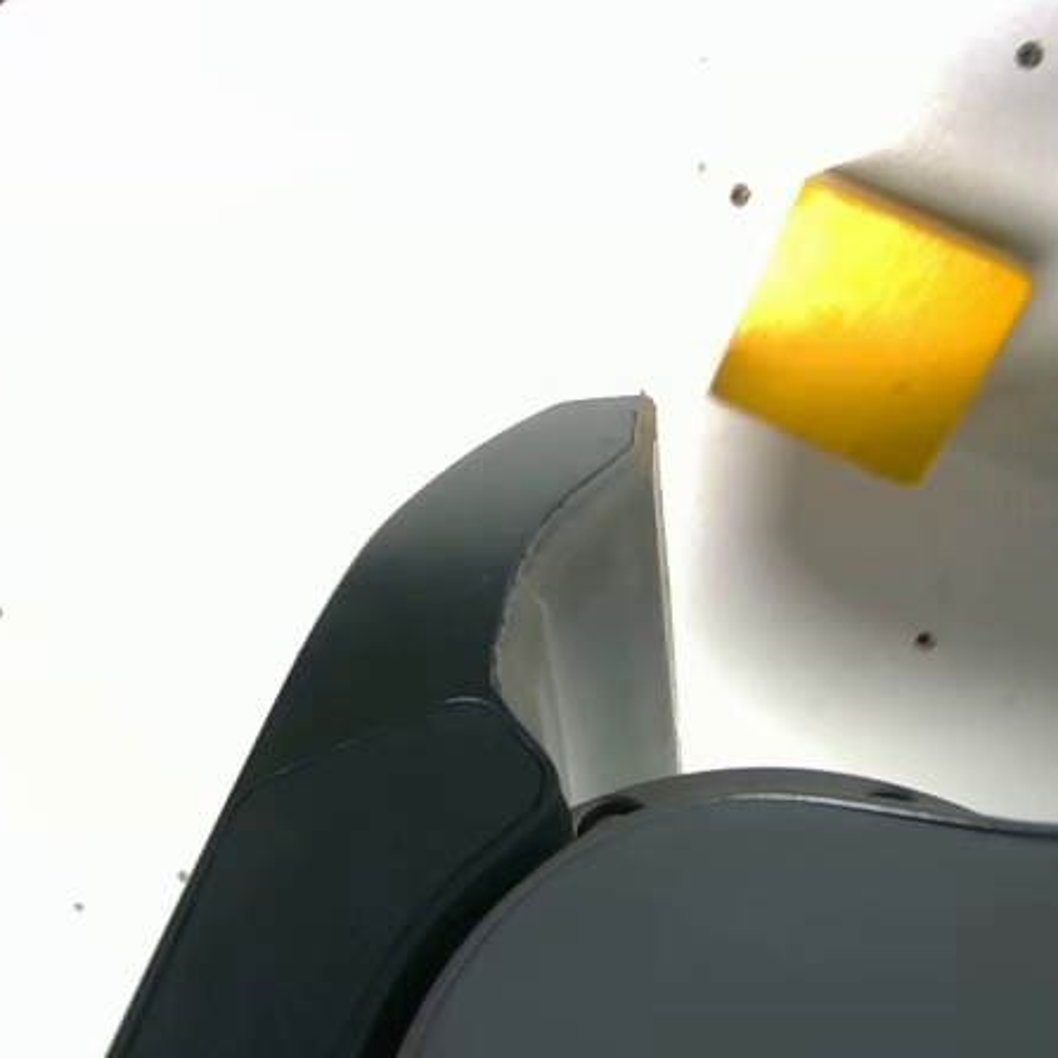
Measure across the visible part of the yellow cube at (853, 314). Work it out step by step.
Physical size ~ 4.0 cm
Edge pixels: (758, 269), (983, 376)
Size in the image = sqrt((983 - 758)**2 + (376 - 269)**2) = 249 px
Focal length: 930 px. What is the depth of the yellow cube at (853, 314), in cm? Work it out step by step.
Distance from the camera = focal length * physical size / size in the image = 930 * 4.0 / 249 = 14.9 cm
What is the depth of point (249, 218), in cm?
21.8
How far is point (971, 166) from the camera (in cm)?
17.3
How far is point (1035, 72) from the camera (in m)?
0.165
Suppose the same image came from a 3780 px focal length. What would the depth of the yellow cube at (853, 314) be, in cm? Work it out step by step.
Distance from the camera = focal length * physical size / size in the image = 3780 * 4.0 / 249 = 60.7 cm
